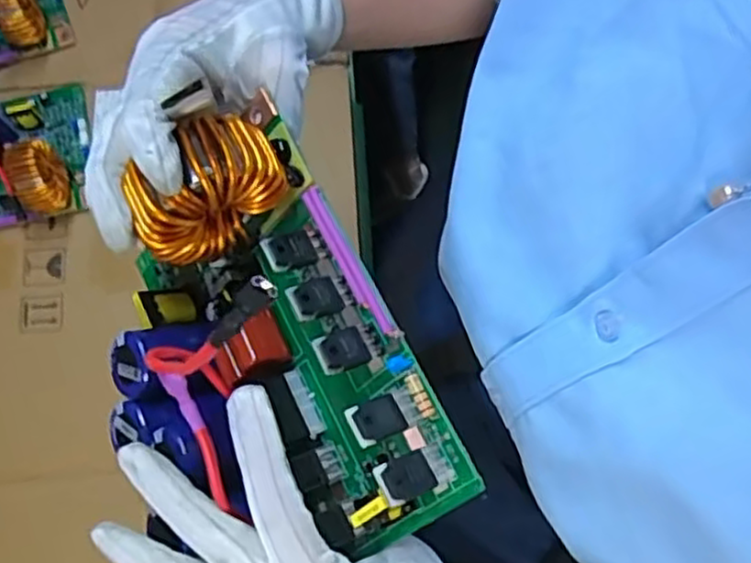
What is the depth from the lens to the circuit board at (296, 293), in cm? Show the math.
Edges: (172, 98), (415, 533)
Real size parallel to the image plane: about 20.8 cm
Size in pixels = sqrt((415 - 172)^2 + (533 - 98)^2) = 498 px
Focal length: about 730 px
Depth = focal length * real size / size in pixels = 730 * 20.8 / 498 = 30.5 cm
